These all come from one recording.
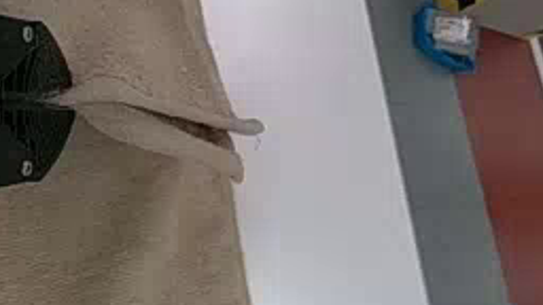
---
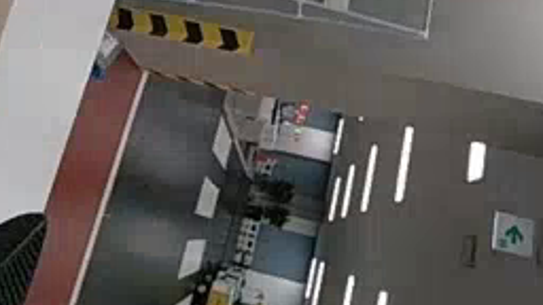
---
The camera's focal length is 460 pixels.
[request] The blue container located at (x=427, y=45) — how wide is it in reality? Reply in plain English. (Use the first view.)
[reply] It measures about 10.4 inches.
